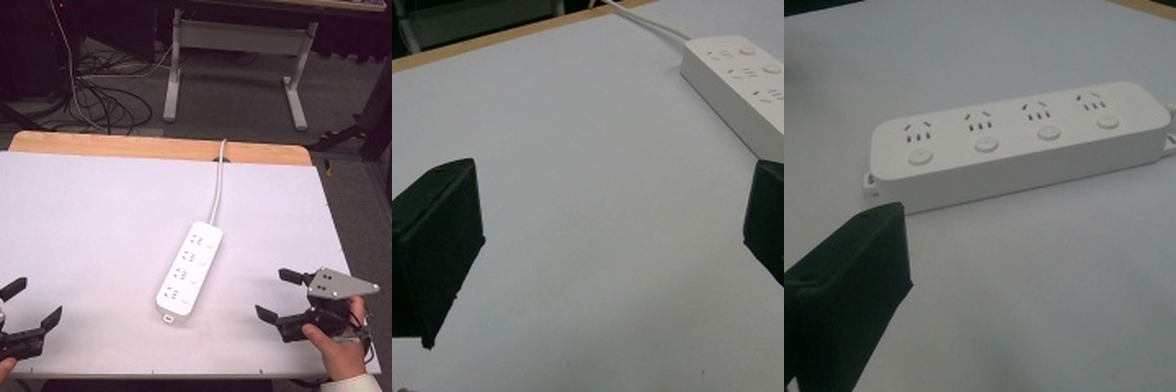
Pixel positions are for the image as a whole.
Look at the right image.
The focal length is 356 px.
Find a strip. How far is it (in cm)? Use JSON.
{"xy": [1023, 134], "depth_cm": 23.2}
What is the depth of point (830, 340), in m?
0.062
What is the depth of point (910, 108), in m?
0.320
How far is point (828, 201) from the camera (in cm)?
24.1
